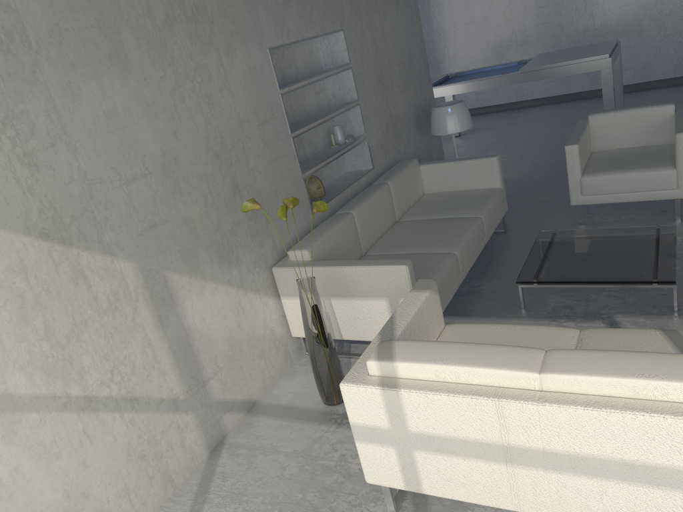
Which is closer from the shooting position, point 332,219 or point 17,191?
point 17,191

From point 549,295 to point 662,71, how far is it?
19.0ft

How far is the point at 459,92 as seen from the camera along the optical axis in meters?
6.54

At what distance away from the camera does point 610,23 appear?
768cm

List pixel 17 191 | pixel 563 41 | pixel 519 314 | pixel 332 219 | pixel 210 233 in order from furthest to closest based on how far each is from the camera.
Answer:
pixel 563 41, pixel 332 219, pixel 519 314, pixel 210 233, pixel 17 191

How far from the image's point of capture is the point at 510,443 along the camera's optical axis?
1.78 m

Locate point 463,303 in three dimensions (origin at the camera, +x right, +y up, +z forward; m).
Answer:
(0.74, -0.28, 3.58)

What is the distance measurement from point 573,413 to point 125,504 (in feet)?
5.82

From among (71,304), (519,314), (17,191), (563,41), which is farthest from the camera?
(563,41)

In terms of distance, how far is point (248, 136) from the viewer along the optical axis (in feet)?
10.2

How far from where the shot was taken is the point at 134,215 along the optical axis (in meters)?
2.45

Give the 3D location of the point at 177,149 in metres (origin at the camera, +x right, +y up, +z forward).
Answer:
(-0.74, 0.48, 2.67)

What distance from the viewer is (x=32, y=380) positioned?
2.05 meters

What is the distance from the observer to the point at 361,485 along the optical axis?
7.79ft

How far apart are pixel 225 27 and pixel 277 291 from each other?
4.60 ft

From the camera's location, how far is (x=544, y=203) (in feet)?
15.9

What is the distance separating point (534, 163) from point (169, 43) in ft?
14.0

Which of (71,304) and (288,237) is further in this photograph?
(288,237)

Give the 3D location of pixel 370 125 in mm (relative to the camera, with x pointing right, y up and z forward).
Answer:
(212, 960, 4331)

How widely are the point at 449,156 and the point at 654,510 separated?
571 centimetres

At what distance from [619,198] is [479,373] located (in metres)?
2.78

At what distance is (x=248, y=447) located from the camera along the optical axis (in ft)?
9.09

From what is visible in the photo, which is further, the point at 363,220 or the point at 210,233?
the point at 363,220
